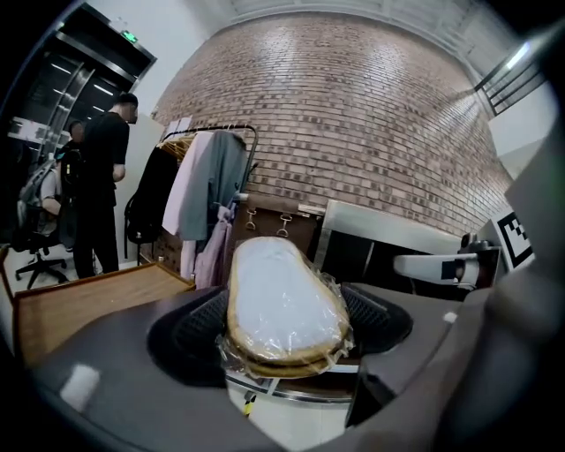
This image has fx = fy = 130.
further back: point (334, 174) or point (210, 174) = point (334, 174)
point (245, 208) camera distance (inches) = 16.0
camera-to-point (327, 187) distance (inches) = 32.9
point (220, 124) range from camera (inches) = 39.2
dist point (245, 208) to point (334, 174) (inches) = 26.8
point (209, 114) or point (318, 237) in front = point (318, 237)
